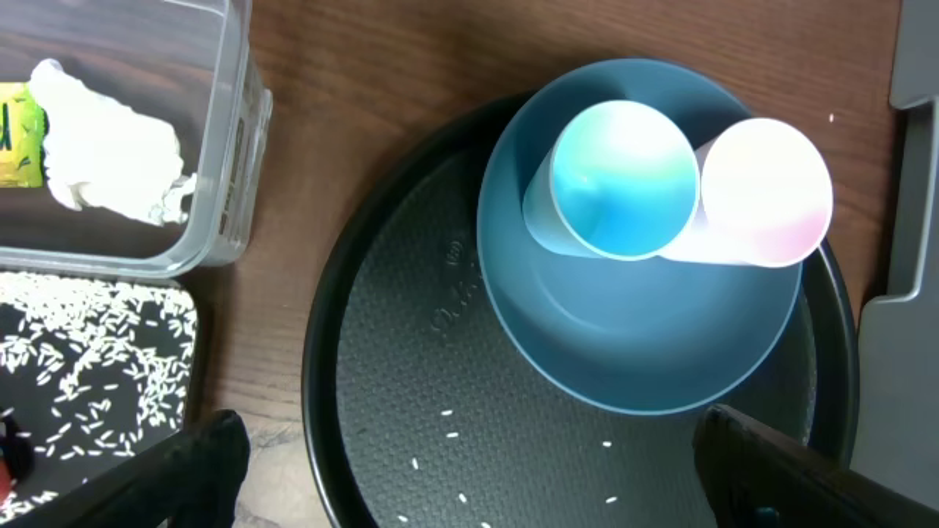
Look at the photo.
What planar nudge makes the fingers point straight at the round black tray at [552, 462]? 2.0 inches to the right, 6.6 inches down
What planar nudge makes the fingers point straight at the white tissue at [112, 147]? 7.1 inches to the left, 0.8 inches up
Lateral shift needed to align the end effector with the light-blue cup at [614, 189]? 3.2 inches to the right
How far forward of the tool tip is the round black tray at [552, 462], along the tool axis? 5.5 inches
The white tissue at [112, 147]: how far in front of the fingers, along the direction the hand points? 6.6 inches
